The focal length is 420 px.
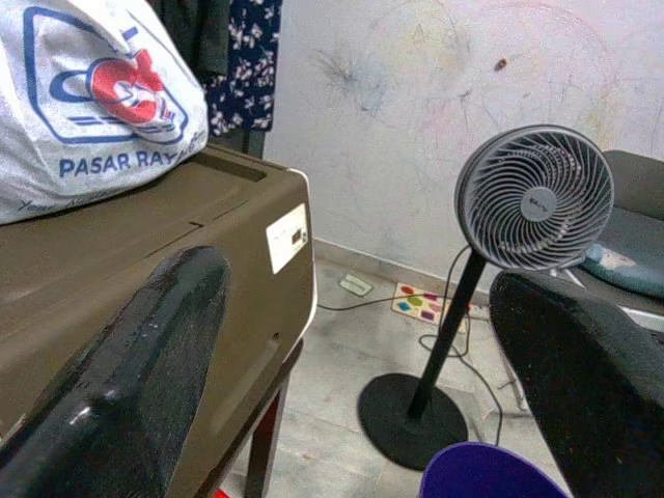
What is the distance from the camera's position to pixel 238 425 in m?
0.403

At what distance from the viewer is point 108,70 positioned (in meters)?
0.346

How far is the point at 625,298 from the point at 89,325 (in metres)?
1.319

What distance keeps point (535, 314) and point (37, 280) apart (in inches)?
11.46

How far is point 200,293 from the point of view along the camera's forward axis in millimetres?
81

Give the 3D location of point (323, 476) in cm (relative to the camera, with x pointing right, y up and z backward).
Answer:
(-2.6, -53.4, -96.8)

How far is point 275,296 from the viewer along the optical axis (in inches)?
17.67

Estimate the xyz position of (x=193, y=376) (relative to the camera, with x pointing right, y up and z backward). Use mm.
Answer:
(-27, -25, -80)

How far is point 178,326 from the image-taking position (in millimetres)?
70

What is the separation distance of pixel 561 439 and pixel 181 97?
46.6 centimetres

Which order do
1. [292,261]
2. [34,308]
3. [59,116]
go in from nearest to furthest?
[34,308] → [59,116] → [292,261]

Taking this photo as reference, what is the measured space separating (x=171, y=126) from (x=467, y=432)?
3.556ft

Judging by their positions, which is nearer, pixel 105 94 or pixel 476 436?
pixel 105 94

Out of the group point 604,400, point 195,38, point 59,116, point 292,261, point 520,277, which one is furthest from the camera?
point 195,38

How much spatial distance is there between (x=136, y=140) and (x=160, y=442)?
0.378m

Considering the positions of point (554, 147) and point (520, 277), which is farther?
point (554, 147)

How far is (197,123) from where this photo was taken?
466mm

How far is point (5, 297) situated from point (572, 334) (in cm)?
29.3

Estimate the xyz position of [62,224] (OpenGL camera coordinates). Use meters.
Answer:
(-0.216, 0.017, -0.333)

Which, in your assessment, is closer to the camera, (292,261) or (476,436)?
(292,261)

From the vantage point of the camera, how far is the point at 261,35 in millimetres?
1221

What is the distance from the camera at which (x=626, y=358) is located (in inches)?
2.46

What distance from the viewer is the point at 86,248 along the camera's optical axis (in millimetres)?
305
